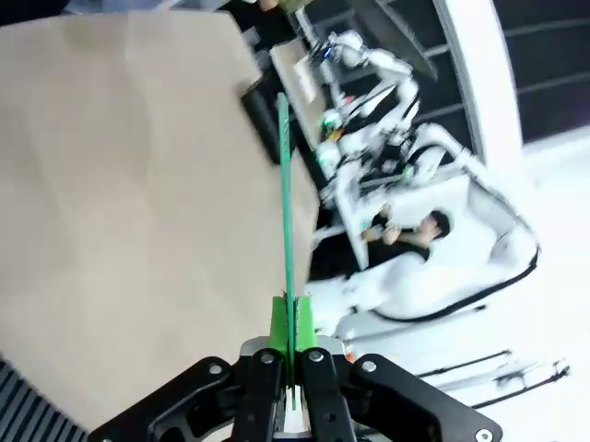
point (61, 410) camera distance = 16 centimeters
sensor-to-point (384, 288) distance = 90 centimeters
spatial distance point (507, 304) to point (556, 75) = 365 centimeters
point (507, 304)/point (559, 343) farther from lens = point (507, 304)
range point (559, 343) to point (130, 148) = 317 centimeters
